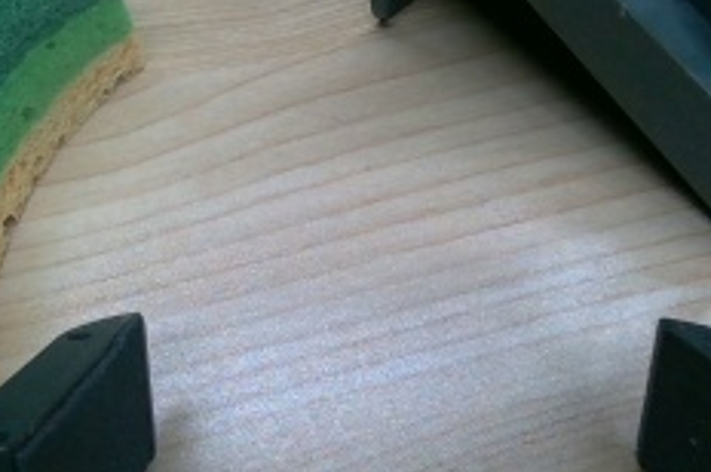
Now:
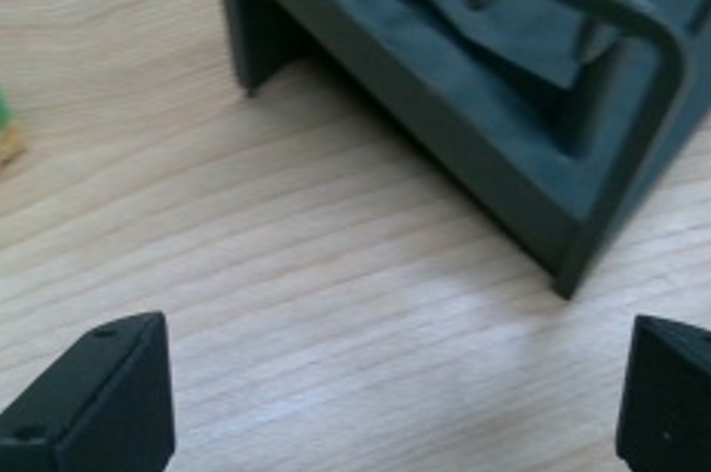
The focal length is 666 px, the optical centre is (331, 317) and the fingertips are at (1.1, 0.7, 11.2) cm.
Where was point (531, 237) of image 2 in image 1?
out of view
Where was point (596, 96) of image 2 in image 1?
out of view
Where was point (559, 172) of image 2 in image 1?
out of view
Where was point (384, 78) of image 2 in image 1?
out of view
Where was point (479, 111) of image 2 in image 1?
[674, 40]
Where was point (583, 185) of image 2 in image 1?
out of view
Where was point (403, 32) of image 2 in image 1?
out of view
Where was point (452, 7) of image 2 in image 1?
out of view
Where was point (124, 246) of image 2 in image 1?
[250, 175]
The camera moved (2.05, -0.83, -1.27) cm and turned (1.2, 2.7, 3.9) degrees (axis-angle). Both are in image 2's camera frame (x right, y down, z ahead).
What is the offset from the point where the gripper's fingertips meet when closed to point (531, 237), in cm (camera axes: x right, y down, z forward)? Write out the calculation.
In image 1: out of view, so can't triangulate
Depth by eye ≈ 13.5 cm
Right of the camera = (x − centre x) × depth ÷ focal length = (531 − 331) × 13.5 ÷ 666 = 4.1 cm
Down from the camera = (y − centre y) × depth ÷ focal length = (237 − 317) × 13.5 ÷ 666 = -1.6 cm
From the fingertips = (right, down, depth) − fingertips = (4.1, -1.6, 13.5) − (1.1, 0.7, 11.2) = (3.0, -2.3, 2.3) cm
Between the fingers? no
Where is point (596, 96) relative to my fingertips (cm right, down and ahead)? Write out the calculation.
In image 1: out of view, so can't triangulate
Depth by eye ≈ 12.1 cm
Right of the camera = (x − centre x) × depth ÷ focal length = (596 − 331) × 12.1 ÷ 666 = 4.8 cm
Down from the camera = (y − centre y) × depth ÷ focal length = (96 − 317) × 12.1 ÷ 666 = -4.0 cm
From the fingertips = (right, down, depth) − fingertips = (4.8, -4.0, 12.1) − (1.1, 0.7, 11.2) = (3.7, -4.7, 0.9) cm
Between the fingers? no
